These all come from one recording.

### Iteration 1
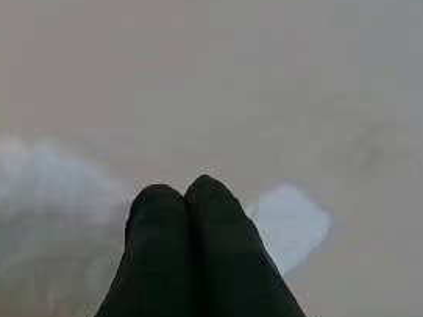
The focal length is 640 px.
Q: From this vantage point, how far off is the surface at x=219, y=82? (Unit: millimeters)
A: Depth: 249 mm.
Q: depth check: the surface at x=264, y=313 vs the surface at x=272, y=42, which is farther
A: The more distant is the surface at x=272, y=42.
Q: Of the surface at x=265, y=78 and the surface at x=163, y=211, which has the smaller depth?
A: The surface at x=163, y=211 sits closer.

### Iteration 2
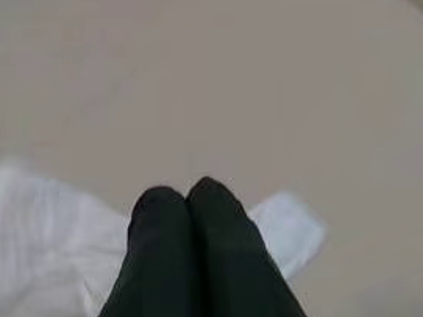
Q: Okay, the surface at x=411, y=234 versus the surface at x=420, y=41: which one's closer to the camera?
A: The surface at x=411, y=234, I think.
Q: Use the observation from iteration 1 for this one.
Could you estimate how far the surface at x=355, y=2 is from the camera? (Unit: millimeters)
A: Approximately 268 mm.

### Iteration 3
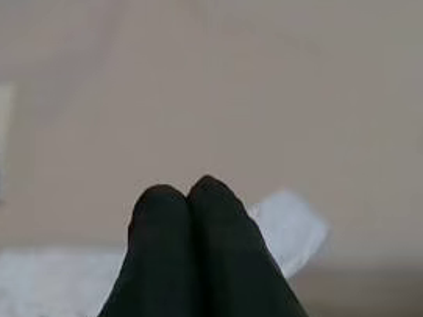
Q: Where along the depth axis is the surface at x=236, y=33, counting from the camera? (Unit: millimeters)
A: 653 mm, roughly.
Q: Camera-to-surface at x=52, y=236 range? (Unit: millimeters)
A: Its depth is about 516 mm.
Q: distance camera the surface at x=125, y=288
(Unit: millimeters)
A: Around 78 mm.
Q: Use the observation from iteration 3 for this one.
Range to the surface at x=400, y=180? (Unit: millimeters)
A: The surface at x=400, y=180 sits about 516 mm away.

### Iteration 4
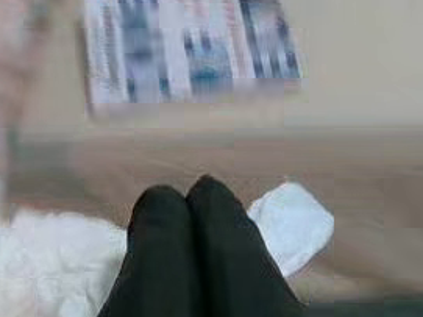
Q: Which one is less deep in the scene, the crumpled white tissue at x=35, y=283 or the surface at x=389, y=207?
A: Going with the crumpled white tissue at x=35, y=283.
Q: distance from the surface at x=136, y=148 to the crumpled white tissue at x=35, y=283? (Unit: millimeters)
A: Straight line: 456 mm.
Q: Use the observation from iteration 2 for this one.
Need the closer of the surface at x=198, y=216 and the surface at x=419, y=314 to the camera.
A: The surface at x=198, y=216 is closer to the camera.
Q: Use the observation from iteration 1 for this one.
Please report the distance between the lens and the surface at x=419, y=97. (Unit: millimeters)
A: I'd say 256 mm.
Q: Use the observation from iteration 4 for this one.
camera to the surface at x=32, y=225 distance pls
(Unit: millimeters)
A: Depth: 137 mm.
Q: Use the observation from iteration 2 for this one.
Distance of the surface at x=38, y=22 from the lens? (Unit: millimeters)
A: The camera is 792 mm from the surface at x=38, y=22.
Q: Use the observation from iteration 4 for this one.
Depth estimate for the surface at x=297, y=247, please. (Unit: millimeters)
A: Close to 127 mm.
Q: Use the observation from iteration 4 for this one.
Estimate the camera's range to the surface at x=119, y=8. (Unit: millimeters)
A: It's 638 mm away.
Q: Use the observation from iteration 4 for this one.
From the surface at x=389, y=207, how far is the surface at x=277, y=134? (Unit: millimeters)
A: Just about 127 mm.
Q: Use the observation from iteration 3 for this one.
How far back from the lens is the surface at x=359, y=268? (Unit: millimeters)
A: 480 mm or so.
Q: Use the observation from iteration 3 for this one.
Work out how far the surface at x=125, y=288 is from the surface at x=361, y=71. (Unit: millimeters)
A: Somewhere around 549 mm.
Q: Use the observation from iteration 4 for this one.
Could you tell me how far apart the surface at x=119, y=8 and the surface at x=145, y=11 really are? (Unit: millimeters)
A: They're about 28 mm apart.
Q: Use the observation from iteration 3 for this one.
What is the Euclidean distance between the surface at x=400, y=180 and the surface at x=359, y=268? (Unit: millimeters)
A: About 82 mm apart.
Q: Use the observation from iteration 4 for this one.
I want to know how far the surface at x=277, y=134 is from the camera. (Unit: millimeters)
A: Roughly 565 mm from the viewpoint.
